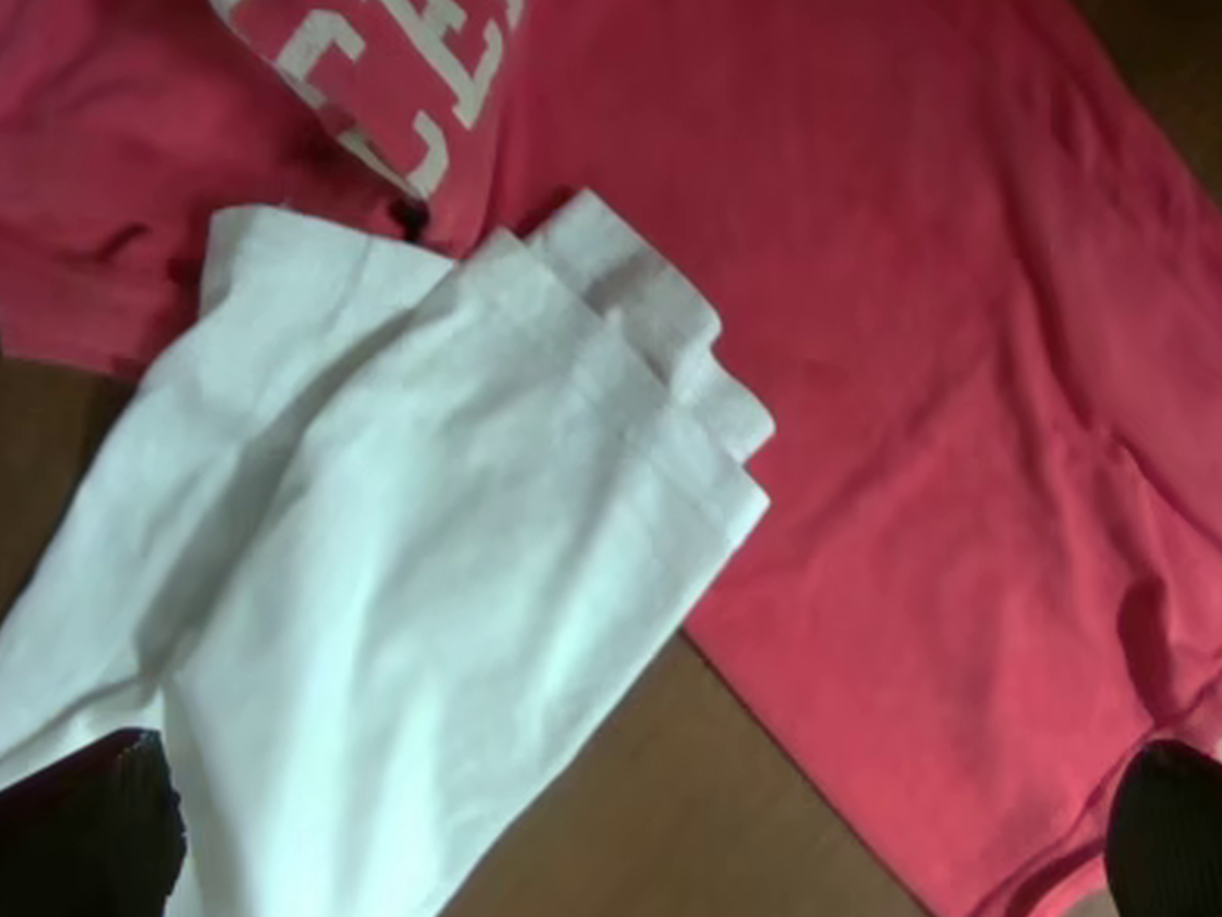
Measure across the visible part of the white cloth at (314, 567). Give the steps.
Physical size ≈ 17.0 cm
Edge pixels: (105, 449), (594, 725)
Size in the image = sqrt((594 - 105)^2 + (725 - 449)^2) = 562 px
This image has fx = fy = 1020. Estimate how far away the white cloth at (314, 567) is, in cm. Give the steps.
Distance from the camera = focal length * physical size / size in the image = 1020 * 17.0 / 562 = 30.9 cm
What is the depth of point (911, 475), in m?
0.342
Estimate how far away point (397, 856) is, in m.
0.309
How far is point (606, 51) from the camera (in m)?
0.325
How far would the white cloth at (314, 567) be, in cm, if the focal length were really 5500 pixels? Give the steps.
Distance from the camera = focal length * physical size / size in the image = 5500 * 17.0 / 562 = 166.4 cm
